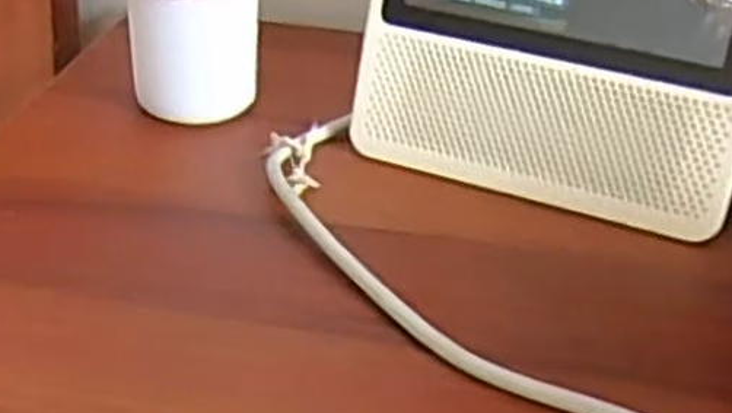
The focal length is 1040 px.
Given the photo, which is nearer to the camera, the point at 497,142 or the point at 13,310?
the point at 13,310

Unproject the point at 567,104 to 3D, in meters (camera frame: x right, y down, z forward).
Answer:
(0.096, -0.049, 0.503)

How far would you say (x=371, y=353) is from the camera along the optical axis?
1.329ft

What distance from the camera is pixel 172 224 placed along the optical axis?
19.66 inches

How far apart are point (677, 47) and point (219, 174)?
229mm

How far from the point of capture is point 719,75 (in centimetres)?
47.2

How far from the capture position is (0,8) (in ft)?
2.19

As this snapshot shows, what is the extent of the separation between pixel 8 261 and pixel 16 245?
0.043 ft

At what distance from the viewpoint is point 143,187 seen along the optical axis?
0.52m

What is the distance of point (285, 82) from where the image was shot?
0.59m

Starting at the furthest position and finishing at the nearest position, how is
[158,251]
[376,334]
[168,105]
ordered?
[168,105] → [158,251] → [376,334]

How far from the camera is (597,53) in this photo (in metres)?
0.49

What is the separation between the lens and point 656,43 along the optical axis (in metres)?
0.48

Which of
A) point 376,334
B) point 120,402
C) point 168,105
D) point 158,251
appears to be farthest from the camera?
point 168,105

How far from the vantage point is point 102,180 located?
1.712 feet

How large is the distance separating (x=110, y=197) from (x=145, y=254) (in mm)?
51

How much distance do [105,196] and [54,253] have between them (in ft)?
0.17

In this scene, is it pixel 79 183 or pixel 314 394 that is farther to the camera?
pixel 79 183

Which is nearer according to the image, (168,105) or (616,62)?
(616,62)

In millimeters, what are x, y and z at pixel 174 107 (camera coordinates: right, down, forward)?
(-103, -53, 558)

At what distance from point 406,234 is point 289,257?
0.06m

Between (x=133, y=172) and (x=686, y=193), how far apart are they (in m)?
0.27

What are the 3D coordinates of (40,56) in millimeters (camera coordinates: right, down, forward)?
(-214, -98, 677)
